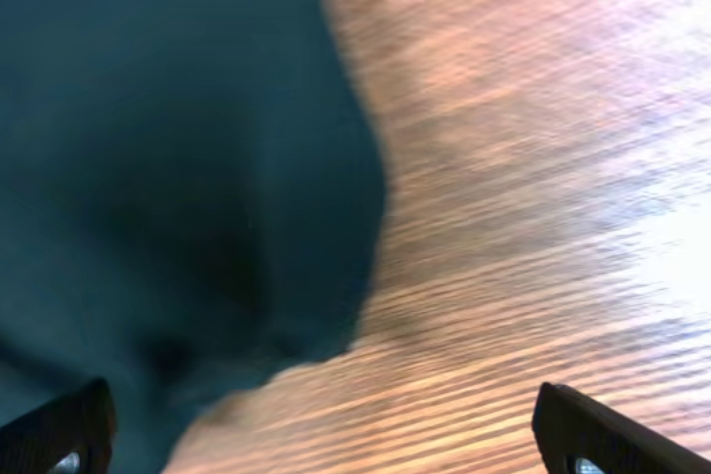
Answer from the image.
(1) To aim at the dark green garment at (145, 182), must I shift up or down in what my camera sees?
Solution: Up, in its own frame.
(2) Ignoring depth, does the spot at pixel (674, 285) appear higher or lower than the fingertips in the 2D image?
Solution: In the 2D image, the spot at pixel (674, 285) appears higher than the fingertips.
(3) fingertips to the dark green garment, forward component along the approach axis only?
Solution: About 1.8 inches.
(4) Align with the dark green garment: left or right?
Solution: It's left for the dark green garment.
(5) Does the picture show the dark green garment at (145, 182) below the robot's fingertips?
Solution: No.
